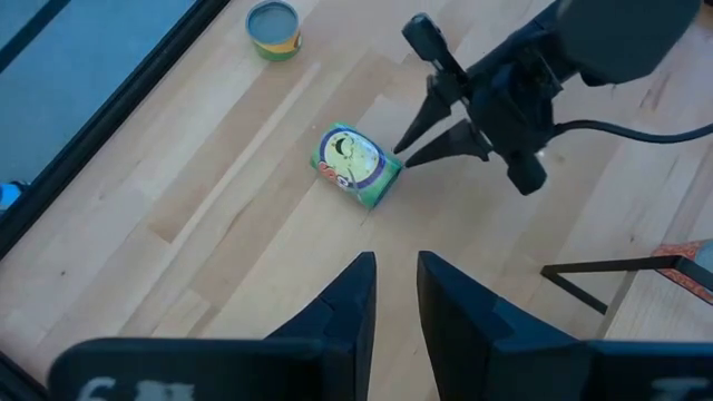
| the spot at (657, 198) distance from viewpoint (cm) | 42.9 |
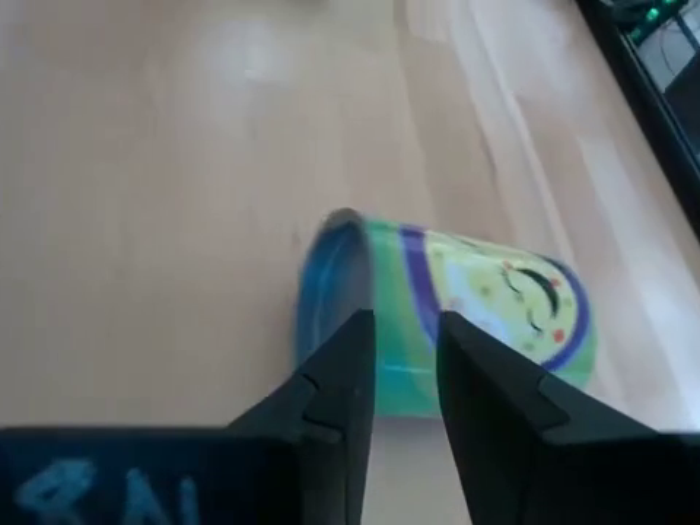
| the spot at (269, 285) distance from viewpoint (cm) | 18.0 |
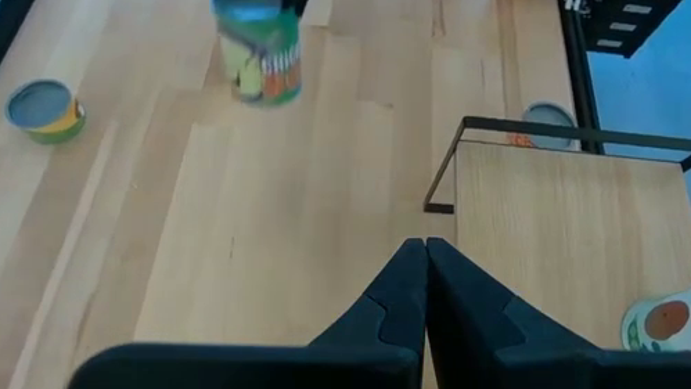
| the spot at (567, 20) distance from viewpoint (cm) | 61.8 |
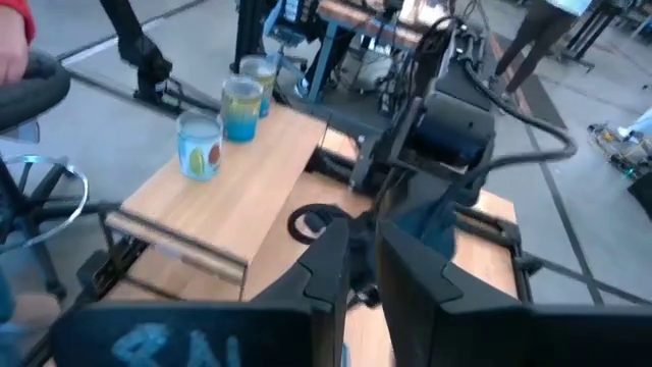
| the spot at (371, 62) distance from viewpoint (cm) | 307.4 |
